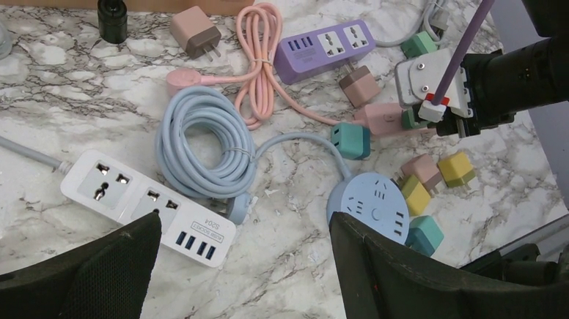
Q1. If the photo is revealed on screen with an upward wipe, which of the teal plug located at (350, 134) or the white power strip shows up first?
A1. The white power strip

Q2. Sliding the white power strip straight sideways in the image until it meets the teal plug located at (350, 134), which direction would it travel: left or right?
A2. Right

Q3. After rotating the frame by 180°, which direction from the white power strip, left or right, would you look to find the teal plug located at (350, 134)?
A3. Left

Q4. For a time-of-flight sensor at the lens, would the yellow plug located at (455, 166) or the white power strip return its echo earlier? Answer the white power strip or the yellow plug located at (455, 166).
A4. The white power strip

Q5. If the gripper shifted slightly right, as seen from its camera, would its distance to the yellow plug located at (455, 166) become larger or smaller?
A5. Smaller

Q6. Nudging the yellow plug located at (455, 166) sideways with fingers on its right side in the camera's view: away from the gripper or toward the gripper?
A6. Toward the gripper

